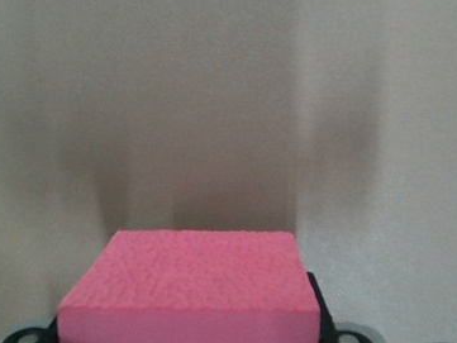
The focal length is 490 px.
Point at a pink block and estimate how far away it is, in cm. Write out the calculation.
Pixel: (190, 327)
Endpoints: (58, 327), (318, 327)
Apparent size = 318 - 58 = 260 px
True size: about 5.9 cm
Depth = focal length * true size / apparent size = 490 * 5.9 / 260 = 11.1 cm
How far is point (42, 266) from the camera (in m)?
0.185
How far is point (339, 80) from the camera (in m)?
0.172
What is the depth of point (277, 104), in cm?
17.4
